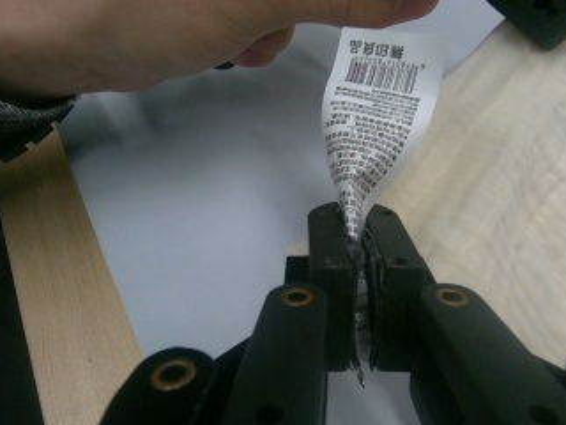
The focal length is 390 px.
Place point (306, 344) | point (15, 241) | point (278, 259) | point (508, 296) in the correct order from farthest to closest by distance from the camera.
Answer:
point (15, 241) → point (278, 259) → point (508, 296) → point (306, 344)

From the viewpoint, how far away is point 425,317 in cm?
6.7

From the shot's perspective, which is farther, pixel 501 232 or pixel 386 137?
pixel 501 232

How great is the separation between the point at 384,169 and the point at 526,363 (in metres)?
0.058

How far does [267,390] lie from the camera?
51 mm

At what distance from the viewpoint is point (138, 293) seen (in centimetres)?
16.1

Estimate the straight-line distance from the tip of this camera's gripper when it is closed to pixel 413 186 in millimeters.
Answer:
47

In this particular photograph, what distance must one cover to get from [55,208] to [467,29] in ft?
0.748

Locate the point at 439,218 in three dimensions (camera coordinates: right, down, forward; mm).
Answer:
(55, 2, 131)

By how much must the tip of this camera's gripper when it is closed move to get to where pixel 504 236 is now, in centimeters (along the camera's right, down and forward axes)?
(6.0, 0.0, 1.9)

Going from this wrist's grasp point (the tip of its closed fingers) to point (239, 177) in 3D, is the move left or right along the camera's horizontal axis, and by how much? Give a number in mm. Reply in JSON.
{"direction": "left", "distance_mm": 38}

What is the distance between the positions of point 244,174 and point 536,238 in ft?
0.401

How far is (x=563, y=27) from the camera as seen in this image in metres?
0.125

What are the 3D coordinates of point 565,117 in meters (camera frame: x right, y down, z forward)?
(0.117, -0.039, 0.149)

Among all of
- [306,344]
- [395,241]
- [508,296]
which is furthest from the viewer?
[508,296]

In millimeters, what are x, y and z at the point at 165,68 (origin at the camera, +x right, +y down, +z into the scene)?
(-42, -52, 141)

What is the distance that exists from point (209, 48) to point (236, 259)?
0.079 metres

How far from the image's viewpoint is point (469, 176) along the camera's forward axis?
0.143m

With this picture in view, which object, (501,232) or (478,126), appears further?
(478,126)

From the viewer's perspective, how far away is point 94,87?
159 millimetres

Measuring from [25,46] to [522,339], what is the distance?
19.6 cm

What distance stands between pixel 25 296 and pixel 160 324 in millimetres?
68

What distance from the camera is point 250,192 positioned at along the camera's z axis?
0.565ft

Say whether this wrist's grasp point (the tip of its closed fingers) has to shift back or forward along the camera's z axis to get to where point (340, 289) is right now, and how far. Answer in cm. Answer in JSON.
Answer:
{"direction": "back", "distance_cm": 3.3}

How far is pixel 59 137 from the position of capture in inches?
8.44

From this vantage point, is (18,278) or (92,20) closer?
(92,20)

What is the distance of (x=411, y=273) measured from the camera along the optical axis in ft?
0.247
